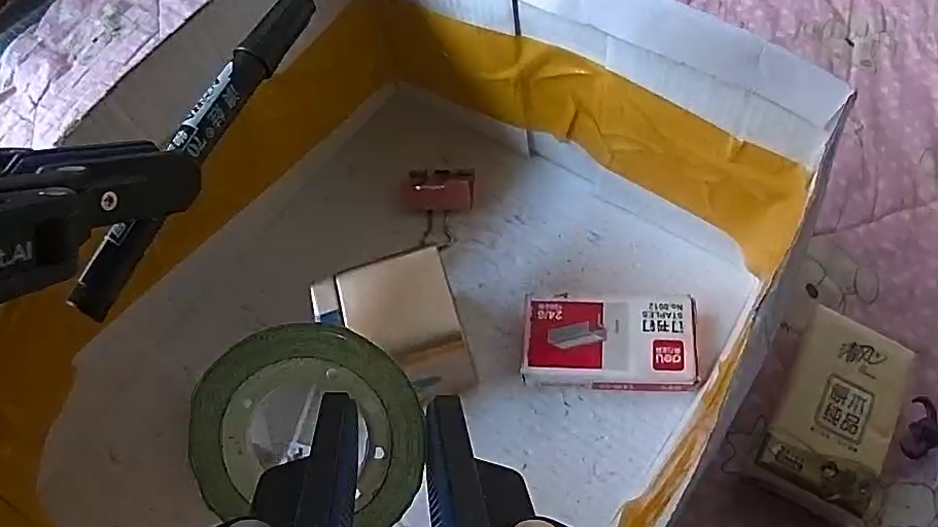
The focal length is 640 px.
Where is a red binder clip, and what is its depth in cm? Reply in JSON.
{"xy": [441, 190], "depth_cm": 29.5}
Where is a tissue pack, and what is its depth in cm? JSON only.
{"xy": [837, 412], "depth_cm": 18.6}
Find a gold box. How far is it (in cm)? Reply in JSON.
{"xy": [410, 314], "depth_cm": 22.5}
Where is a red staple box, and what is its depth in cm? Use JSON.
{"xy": [611, 340], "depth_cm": 23.3}
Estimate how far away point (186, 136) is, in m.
0.193
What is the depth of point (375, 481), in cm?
12.2
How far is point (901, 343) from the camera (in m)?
0.210
